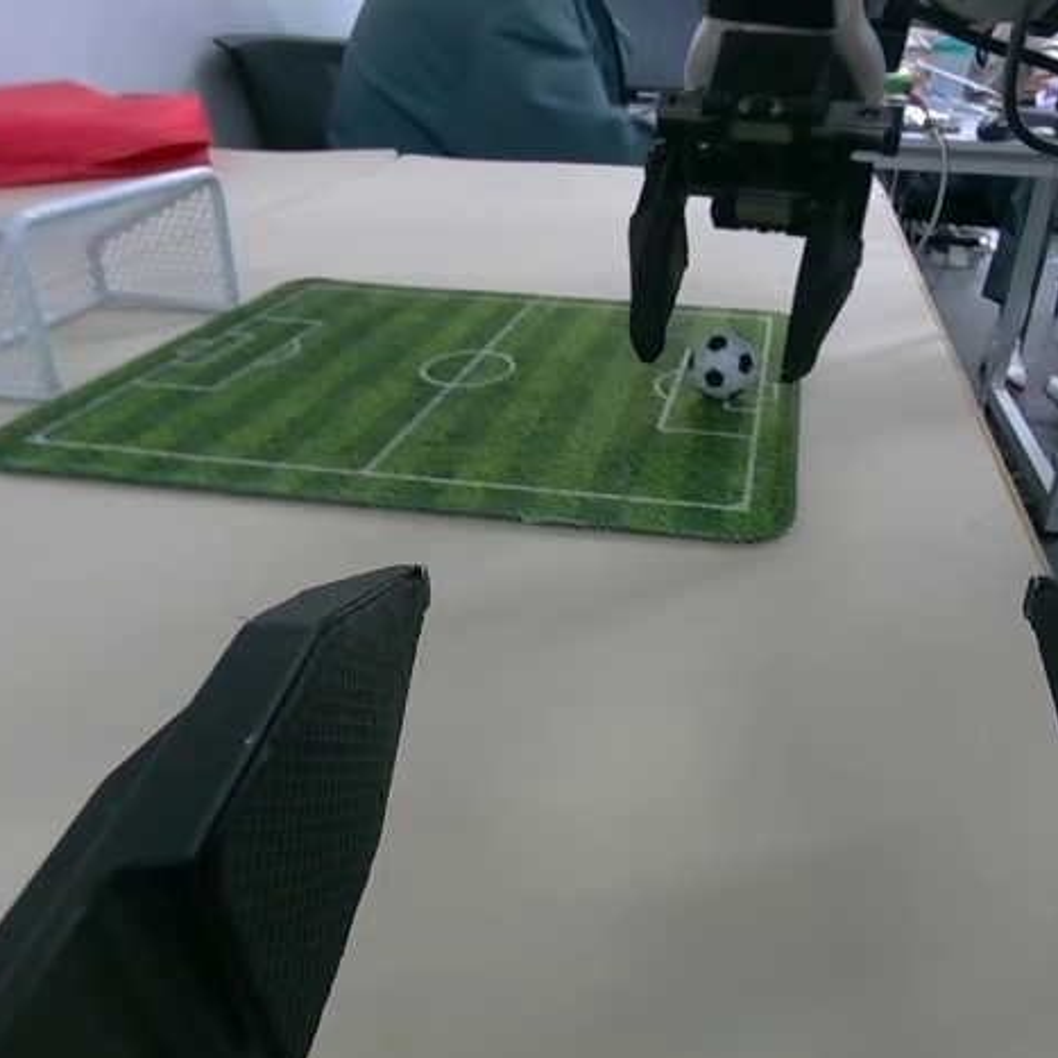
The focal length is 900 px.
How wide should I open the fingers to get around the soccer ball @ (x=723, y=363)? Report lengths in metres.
0.022 metres
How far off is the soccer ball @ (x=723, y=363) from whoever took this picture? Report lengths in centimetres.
29.5 centimetres
